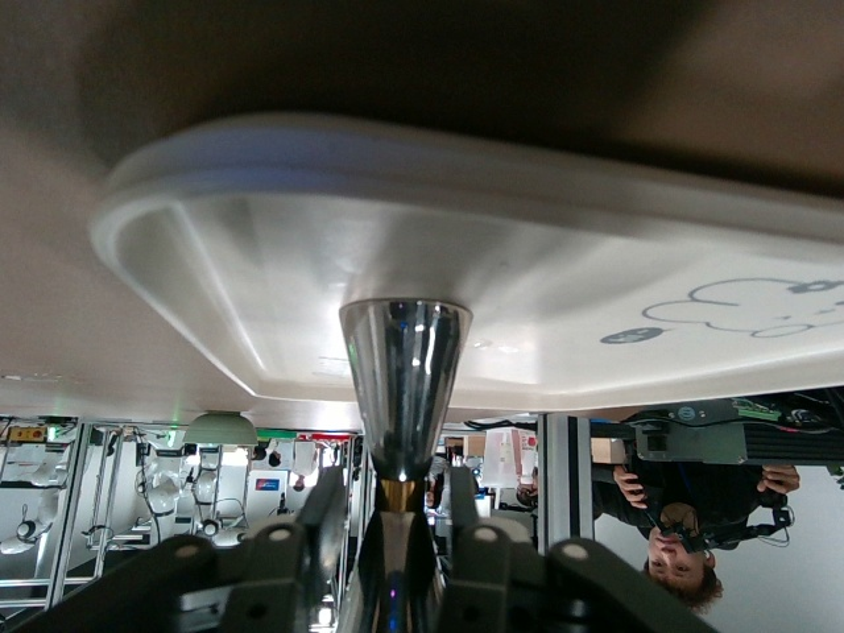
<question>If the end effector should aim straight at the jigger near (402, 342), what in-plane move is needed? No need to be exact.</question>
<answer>0.00m right, 0.06m up.</answer>
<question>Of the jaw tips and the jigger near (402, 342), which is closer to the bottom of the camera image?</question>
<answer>The jaw tips.</answer>
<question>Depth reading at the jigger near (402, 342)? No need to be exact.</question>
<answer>Roughly 0.14m.</answer>
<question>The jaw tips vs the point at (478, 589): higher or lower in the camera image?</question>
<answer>Higher.</answer>
